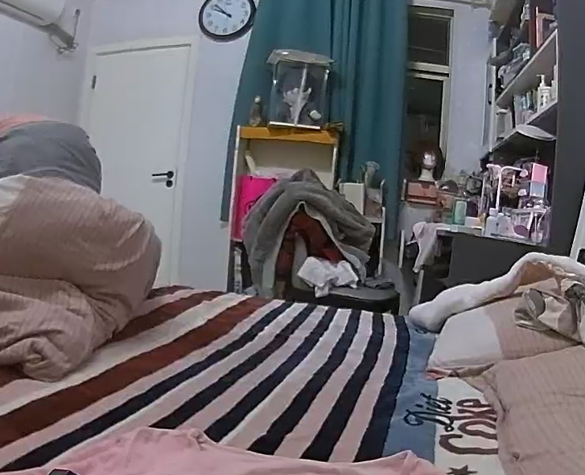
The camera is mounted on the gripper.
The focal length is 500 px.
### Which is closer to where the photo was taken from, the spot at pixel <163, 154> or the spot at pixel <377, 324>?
spot at pixel <377, 324>

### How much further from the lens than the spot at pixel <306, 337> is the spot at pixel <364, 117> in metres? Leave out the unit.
1.98

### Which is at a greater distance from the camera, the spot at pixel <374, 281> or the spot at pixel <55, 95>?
spot at pixel <55, 95>

